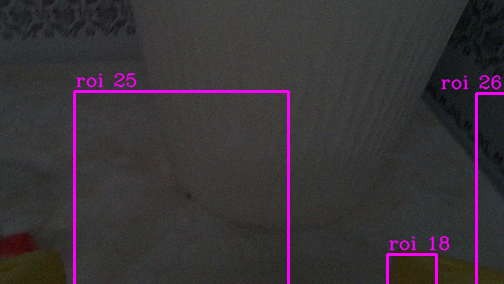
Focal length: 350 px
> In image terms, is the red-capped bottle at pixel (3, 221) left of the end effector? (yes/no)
Yes
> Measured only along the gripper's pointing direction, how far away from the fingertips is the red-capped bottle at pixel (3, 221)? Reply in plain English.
13.4 cm.
